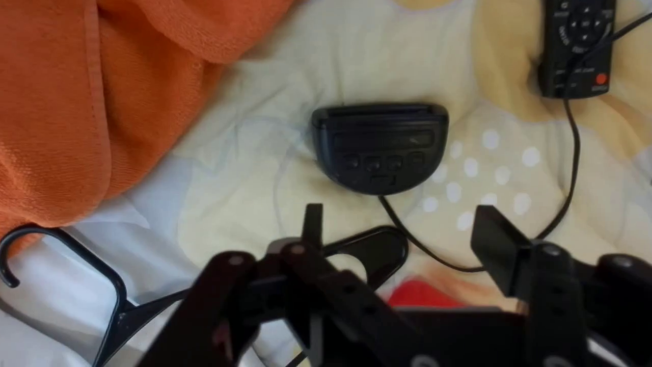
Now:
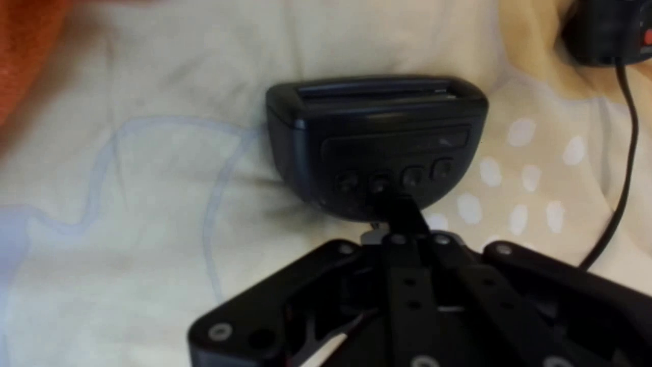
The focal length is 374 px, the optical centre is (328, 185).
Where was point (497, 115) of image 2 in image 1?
[474, 129]
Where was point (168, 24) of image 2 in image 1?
[269, 69]
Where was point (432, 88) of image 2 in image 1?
[418, 110]
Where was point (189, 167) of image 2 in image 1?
[272, 146]
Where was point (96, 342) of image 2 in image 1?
[217, 235]
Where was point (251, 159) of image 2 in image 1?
[305, 146]
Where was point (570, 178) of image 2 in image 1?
[530, 178]
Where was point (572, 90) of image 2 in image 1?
[532, 115]
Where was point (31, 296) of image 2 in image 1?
[190, 205]
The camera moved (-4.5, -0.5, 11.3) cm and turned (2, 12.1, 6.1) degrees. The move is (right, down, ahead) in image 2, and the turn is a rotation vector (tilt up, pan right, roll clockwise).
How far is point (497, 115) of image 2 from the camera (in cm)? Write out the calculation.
Match in image 1: (474, 129)
Lens distortion: small
Corrected for the turn = (474, 129) rotated by (-2, -12.1, -6.1) degrees = (383, 135)
Disparity in x = 383 − 497 = -114 px
Pixels from centre = 383 − 328 = 55 px
Depth = (focal length × move right − pixels from centre × move ahead) ÷ disparity = (374 × (-4.5) − 55 × 11.3) ÷ (-114) = (-1683 − 621.5) ÷ (-114) = -2304.5 ÷ (-114) = 20.2 cm
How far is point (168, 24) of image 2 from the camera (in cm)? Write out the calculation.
Match in image 1: (269, 69)
Lens distortion: small
Corrected for the turn = (269, 69) rotated by (-2, -12.1, -6.1) degrees = (173, 88)
Disparity in y = 88 − 24 = 64 px
Pixels from centre = 88 − 185 = -97 px
Depth = (focal length × move down − pixels from centre × move ahead) ÷ disparity = (374 × (-0.5) − (-97) × 11.3) ÷ 64 = (-187 − (-1096.1)) ÷ 64 = 909.1 ÷ 64 = 14.2 cm
